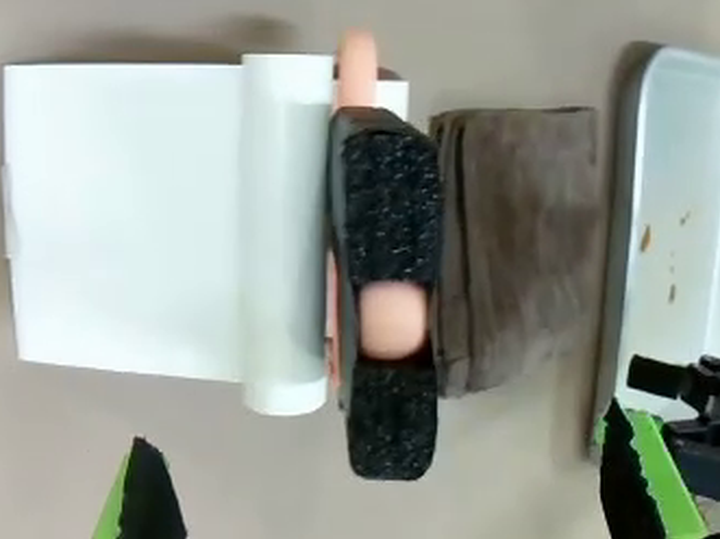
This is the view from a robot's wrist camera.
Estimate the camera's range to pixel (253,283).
About 22.9 centimeters from the camera.
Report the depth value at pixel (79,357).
25.7 centimeters or so.
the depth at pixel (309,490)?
Around 38.1 centimeters.
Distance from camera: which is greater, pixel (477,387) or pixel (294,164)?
The farther one is pixel (477,387).
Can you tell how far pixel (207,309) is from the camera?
Around 24.4 centimeters.
